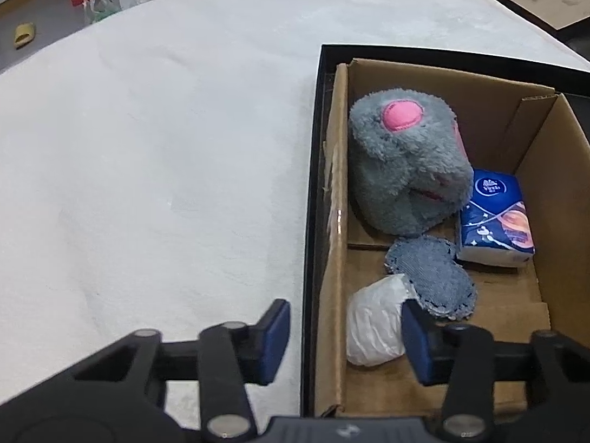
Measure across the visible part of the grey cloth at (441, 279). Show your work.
Real size ≈ 6.4 cm
Edges: (403, 239), (472, 311)
Size in pixels = √((472 - 403)² + (311 - 239)²) = 100 px
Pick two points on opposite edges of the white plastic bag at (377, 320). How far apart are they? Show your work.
Real size ≈ 4.8 cm
Edges: (367, 365), (387, 276)
Size in pixels = √((387 - 367)² + (365 - 276)²) = 91 px
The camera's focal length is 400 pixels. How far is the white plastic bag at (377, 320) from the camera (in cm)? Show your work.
Depth = focal length × real size / size in pixels = 400 × 4.8 / 91 = 21.1 cm
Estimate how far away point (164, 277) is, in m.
0.26
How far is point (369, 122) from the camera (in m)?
0.21
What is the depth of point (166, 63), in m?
0.42
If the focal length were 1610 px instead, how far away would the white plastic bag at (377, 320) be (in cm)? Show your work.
Depth = focal length × real size / size in pixels = 1610 × 4.8 / 91 = 84.9 cm
